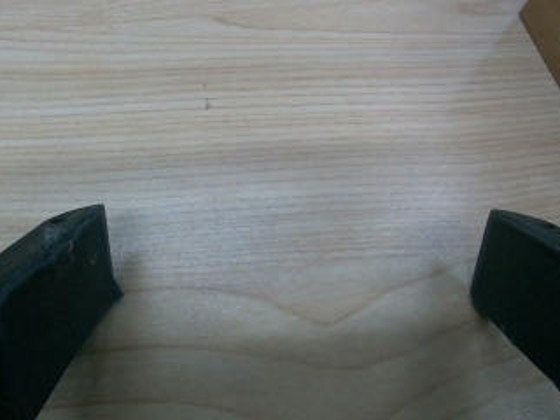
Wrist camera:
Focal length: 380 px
which farther the surface at (119, 30) or the surface at (126, 184): The surface at (119, 30)
estimated 3D distance, the surface at (461, 16) to the surface at (84, 95): 14 cm
closer one (the surface at (461, 16), the surface at (146, 221)): The surface at (146, 221)
the surface at (109, 114) to the surface at (119, 30) dist: 4 cm
camera depth of the surface at (109, 114): 12 cm
the surface at (352, 67) depth estimate: 14 cm
